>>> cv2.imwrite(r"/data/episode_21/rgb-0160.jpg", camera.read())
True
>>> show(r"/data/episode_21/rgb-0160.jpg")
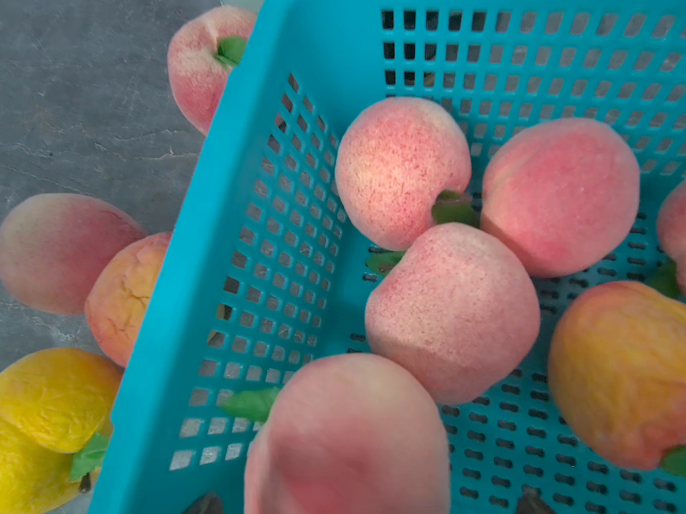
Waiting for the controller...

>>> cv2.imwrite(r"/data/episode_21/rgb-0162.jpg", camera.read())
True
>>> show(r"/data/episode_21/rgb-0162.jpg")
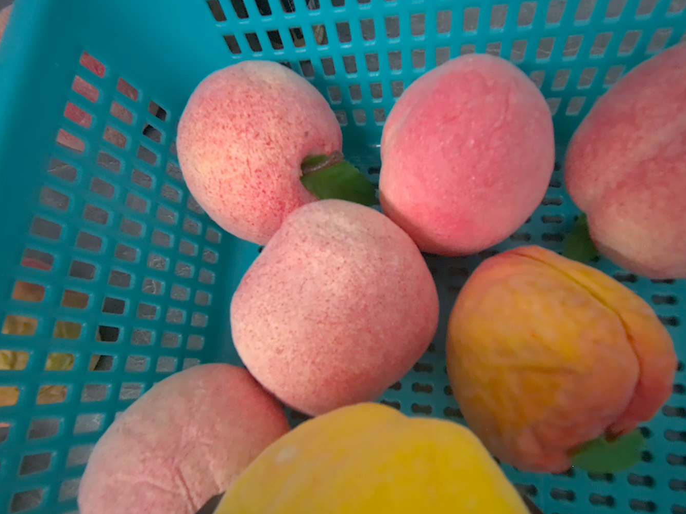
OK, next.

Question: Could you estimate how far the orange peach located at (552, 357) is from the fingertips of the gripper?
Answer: 2.4 inches, roughly.

